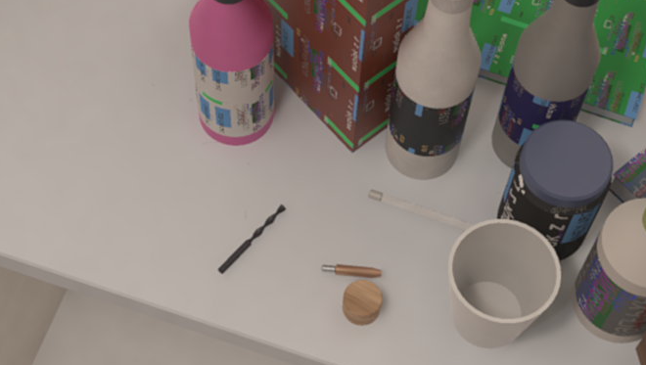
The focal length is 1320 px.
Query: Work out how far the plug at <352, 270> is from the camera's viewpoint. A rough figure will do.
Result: 40 inches
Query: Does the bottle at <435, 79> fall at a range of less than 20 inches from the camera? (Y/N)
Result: N
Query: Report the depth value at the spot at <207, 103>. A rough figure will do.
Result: 40 inches
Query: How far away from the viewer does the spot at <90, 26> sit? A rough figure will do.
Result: 44 inches
